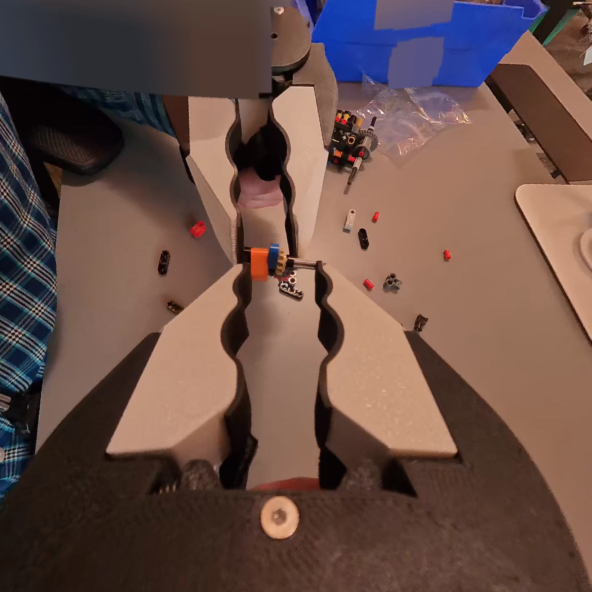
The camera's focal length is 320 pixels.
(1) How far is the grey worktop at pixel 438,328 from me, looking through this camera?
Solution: 0.304 metres
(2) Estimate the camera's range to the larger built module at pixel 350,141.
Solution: 0.357 metres
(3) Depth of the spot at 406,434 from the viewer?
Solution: 0.067 metres
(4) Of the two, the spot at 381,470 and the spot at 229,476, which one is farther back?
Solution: The spot at 229,476
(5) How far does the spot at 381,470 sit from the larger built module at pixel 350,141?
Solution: 0.361 metres
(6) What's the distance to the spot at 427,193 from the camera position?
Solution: 0.381 metres
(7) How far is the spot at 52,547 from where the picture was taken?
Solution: 0.048 metres
